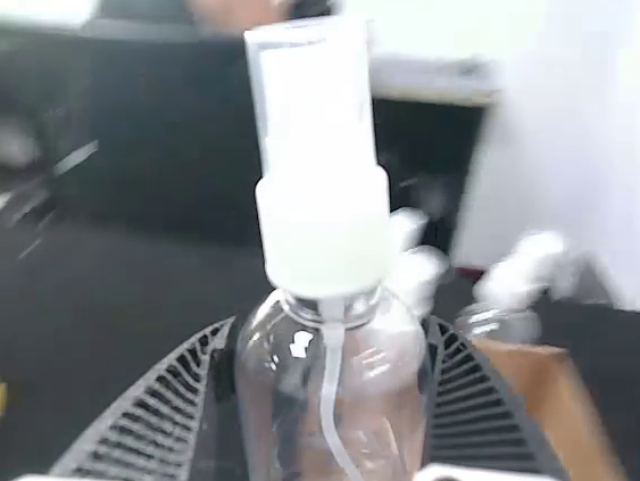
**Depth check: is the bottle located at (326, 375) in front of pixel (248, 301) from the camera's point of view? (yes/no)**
yes

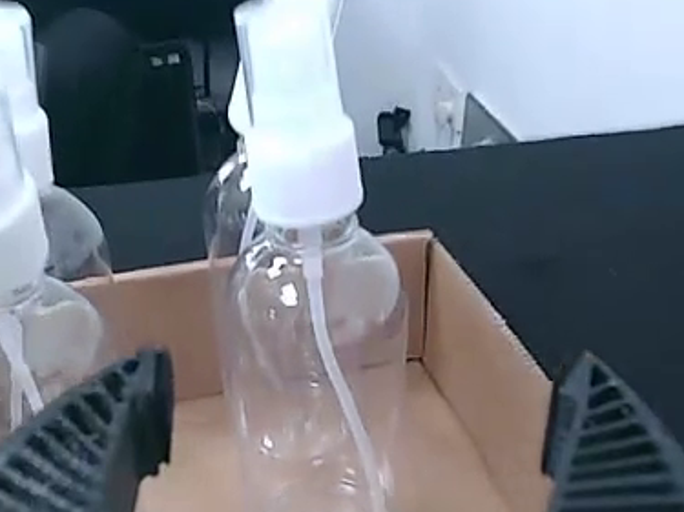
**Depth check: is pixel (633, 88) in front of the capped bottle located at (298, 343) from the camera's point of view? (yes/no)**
no

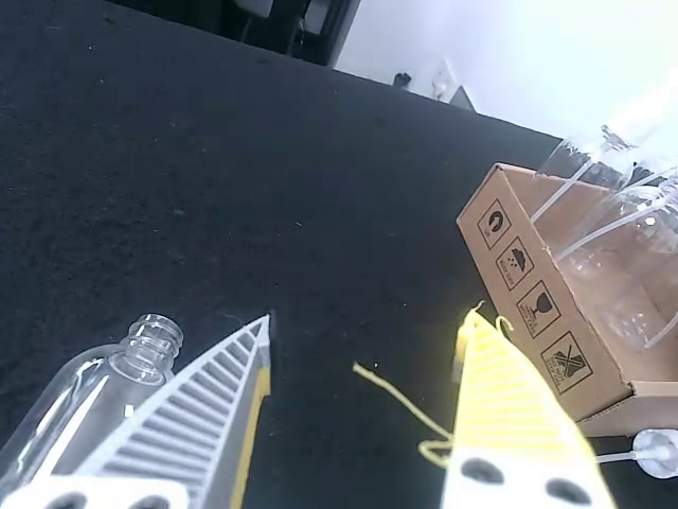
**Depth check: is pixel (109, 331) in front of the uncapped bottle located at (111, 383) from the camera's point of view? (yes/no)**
no

